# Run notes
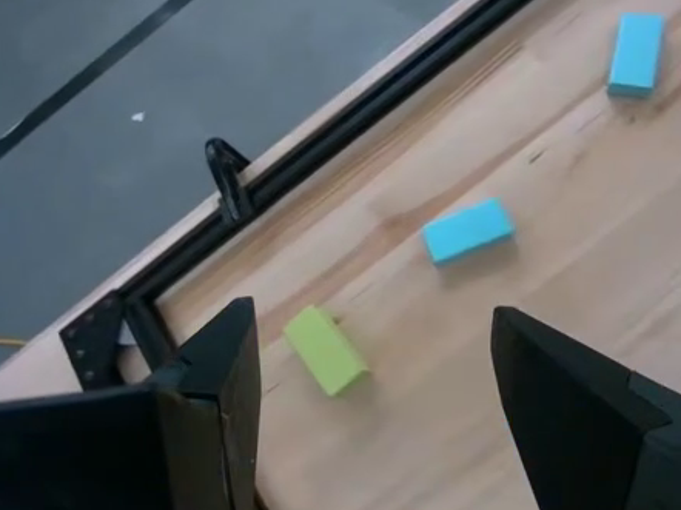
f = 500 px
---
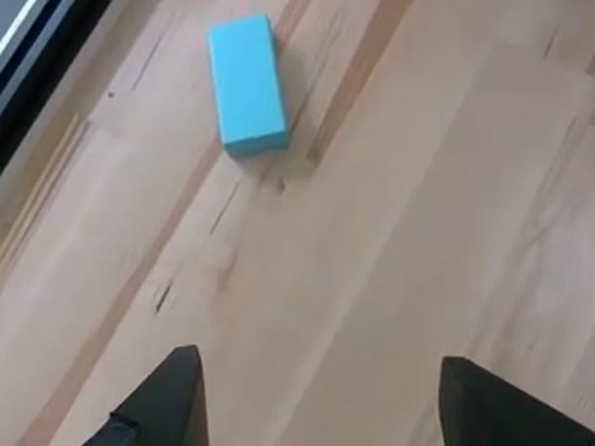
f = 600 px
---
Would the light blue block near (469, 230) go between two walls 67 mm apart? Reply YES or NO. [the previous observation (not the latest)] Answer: YES
